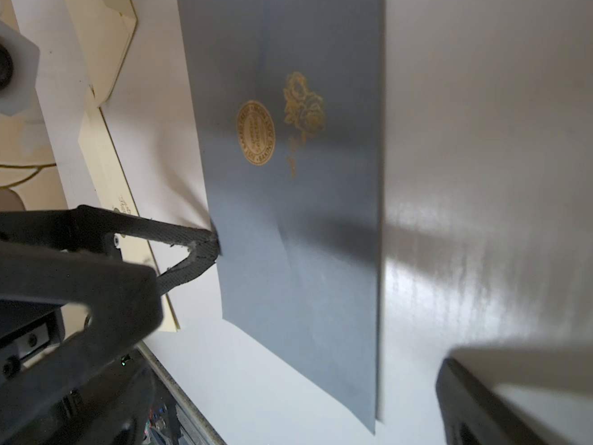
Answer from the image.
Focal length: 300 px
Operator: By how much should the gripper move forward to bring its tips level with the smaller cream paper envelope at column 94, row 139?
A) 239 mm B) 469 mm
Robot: A)
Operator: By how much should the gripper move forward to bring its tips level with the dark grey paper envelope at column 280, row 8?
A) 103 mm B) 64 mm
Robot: B)
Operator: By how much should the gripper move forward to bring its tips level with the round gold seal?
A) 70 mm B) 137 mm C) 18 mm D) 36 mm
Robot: A)
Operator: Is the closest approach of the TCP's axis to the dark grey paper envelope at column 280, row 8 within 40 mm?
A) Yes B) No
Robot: B)
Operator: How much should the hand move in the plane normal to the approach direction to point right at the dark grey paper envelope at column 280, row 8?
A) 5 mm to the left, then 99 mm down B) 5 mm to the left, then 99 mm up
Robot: B)
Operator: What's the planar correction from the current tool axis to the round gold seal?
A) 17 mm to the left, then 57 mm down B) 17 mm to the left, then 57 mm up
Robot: B)
